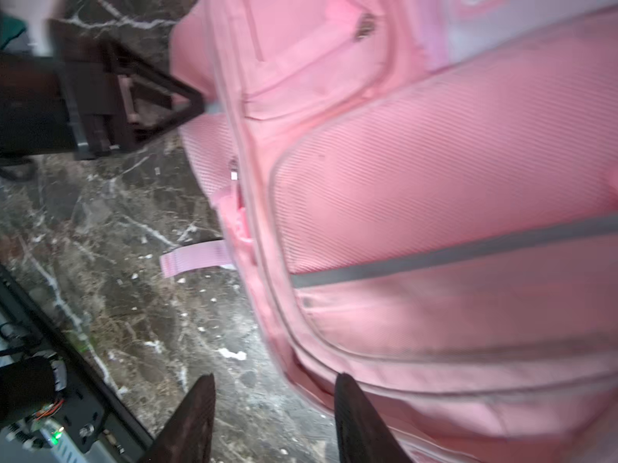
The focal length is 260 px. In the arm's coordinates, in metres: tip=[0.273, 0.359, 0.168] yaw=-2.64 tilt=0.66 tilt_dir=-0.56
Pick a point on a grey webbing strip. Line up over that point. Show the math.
Grey webbing strip: pixel (462, 251)
Spot straight below the gripper: (316, 331)
Error right in the picture ≈ 0.085 m
Error up in the picture ≈ 0.048 m
Picture right, in the arm's axes = (cos(yaw), sin(yaw)) = (cos(-2.64), sin(-2.64)) = (-0.877, -0.481)
Picture up, in the arm's axes = (-sin(yaw), cos(yaw)) = (0.481, -0.877)
Move = error right × picture right + error up × picture up = 0.085 × (-0.877, -0.481) + 0.048 × (0.481, -0.877) = (-0.051, -0.083) m
Target = tip + move = (0.273, 0.359) + (-0.051, -0.083) = (0.222, 0.276) m
Length of the move = √((-0.051)² + (-0.083)²) = 0.097 m
Lined up already (within 0.02 m)? 0.097 ≥ 0.02, so no
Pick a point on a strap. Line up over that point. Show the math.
Strap: pixel (204, 254)
Spot straight below the gripper: (316, 331)
Error right in the picture ≈ -0.134 m
Error up in the picture ≈ 0.054 m
Picture right, in the arm's axes = (cos(yaw), sin(yaw)) = (cos(-2.64), sin(-2.64)) = (-0.877, -0.481)
Picture up, in the arm's axes = (-sin(yaw), cos(yaw)) = (0.481, -0.877)
Move = error right × picture right + error up × picture up = -0.134 × (-0.877, -0.481) + 0.054 × (0.481, -0.877) = (0.143, 0.017) m
Target = tip + move = (0.273, 0.359) + (0.143, 0.017) = (0.416, 0.376) m
Length of the move = √(0.143² + 0.017²) = 0.144 m
Lined up already (within 0.02 m)? 0.144 ≥ 0.02, so no
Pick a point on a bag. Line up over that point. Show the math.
Bag: pixel (415, 145)
Spot straight below the gripper: (316, 331)
Error right in the picture ≈ 0.065 m
Error up in the picture ≈ 0.110 m
Picture right, in the arm's axes = (cos(yaw), sin(yaw)) = (cos(-2.64), sin(-2.64)) = (-0.877, -0.481)
Picture up, in the arm's axes = (-sin(yaw), cos(yaw)) = (0.481, -0.877)
Move = error right × picture right + error up × picture up = 0.065 × (-0.877, -0.481) + 0.110 × (0.481, -0.877) = (-0.004, -0.128) m
Target = tip + move = (0.273, 0.359) + (-0.004, -0.128) = (0.269, 0.231) m
Length of the move = √((-0.004)² + (-0.128)²) = 0.128 m
Lined up already (within 0.02 m)? 0.128 ≥ 0.02, so no
